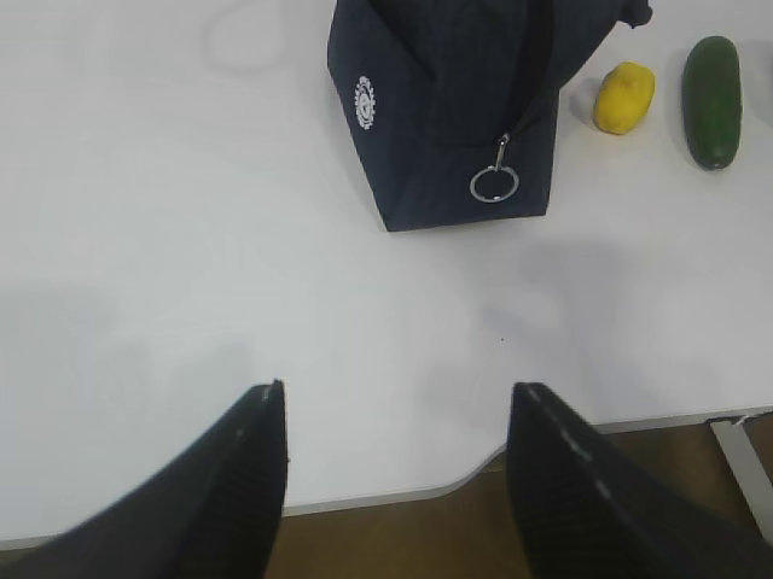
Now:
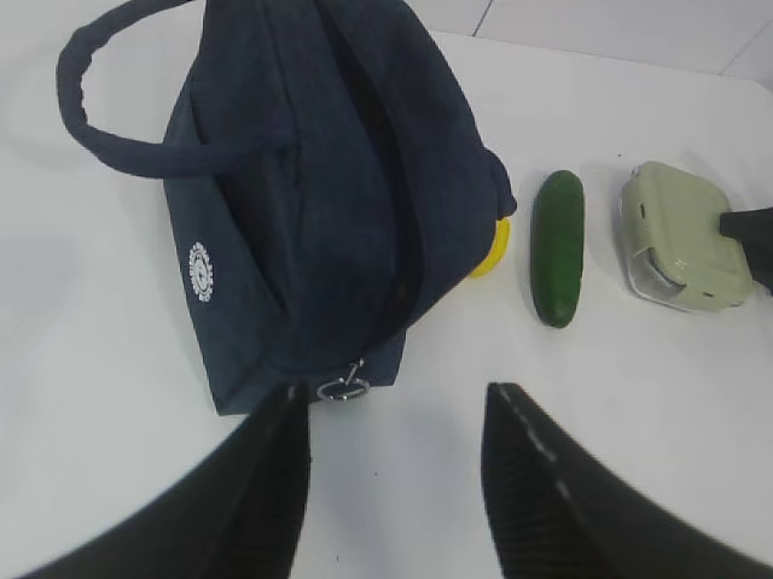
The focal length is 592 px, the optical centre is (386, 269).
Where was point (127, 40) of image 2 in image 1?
out of view
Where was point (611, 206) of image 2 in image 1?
[771, 73]
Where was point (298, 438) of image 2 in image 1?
on the gripper
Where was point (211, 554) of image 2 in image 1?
on the gripper
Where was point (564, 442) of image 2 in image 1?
on the gripper
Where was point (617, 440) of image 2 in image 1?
out of view
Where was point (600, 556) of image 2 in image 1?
on the gripper
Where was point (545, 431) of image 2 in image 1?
on the gripper
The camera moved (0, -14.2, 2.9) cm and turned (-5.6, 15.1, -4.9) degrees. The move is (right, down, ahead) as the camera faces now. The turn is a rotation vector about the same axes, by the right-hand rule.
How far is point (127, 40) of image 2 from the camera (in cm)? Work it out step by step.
Same point in image 1: out of view, so can't triangulate
Estimated depth ≈ 43.1 cm
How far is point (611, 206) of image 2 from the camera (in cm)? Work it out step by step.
Same point in image 1: (771, 73)
Lens distortion: small
Without the rotation = (771, 73) rotated by (5.6, -15.1, 4.9) degrees = (602, 60)
Parallax in y = 60 - 206 = -146 px
Pixels from centre = 60 - 269 = -209 px
Depth = (focal length · move down - pixels from centre · move ahead) / parallax = (592 · (-14.2) - (-209) · 2.9) / (-146) = (-8406.4 - (-606.1)) / (-146) = -7800.3 / (-146) = 53.4 cm
